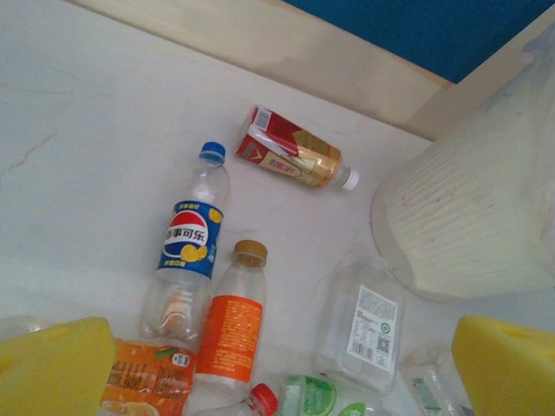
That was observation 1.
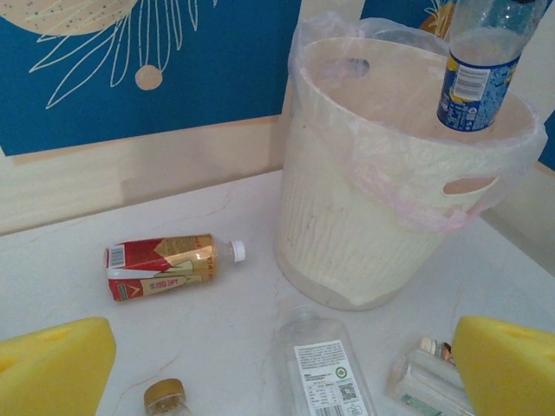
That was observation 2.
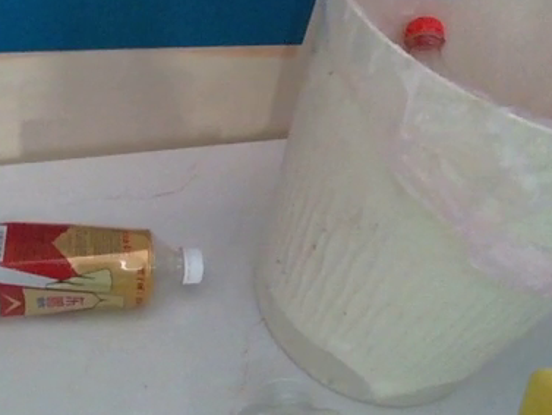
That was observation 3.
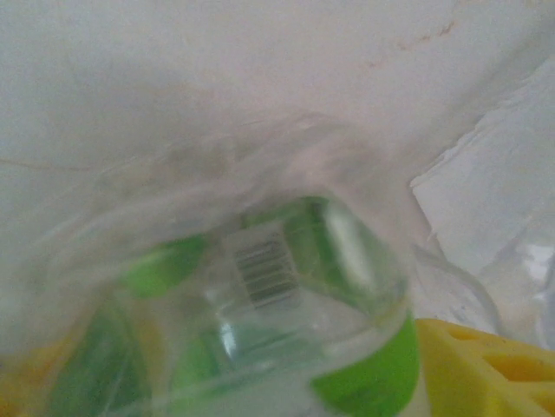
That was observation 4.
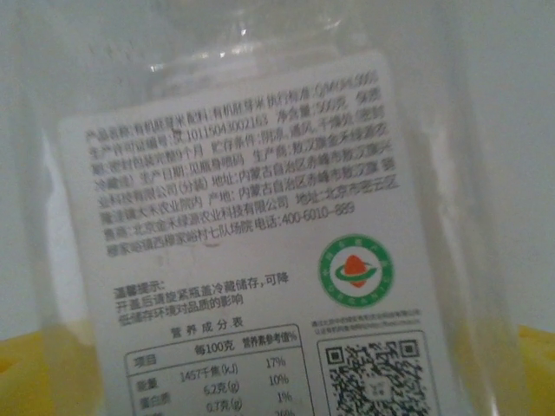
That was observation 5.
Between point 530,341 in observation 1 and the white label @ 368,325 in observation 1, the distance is 34.7 cm.
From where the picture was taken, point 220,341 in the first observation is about 31.9 cm away.
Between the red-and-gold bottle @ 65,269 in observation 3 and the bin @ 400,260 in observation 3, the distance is 24.6 cm.
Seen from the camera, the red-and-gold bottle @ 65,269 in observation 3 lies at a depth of 42.8 cm.
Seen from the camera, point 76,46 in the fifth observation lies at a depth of 11.5 cm.
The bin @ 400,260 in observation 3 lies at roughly 35.8 cm from the camera.
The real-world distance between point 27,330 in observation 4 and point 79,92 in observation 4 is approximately 6.1 cm.
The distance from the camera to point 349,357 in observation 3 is 44.9 cm.
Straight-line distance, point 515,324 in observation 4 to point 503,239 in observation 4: 5.2 cm.
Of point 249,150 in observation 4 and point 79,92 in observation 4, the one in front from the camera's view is point 79,92 in observation 4.
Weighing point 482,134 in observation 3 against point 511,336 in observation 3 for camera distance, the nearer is point 482,134 in observation 3.
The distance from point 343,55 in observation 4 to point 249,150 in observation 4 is 3.8 cm.
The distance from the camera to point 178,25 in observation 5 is 11.1 cm.
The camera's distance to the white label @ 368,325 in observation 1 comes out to 40.0 cm.
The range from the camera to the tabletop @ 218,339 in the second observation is 43.4 cm.
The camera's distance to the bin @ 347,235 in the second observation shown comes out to 38.1 cm.
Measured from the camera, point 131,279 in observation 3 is 44.9 cm away.
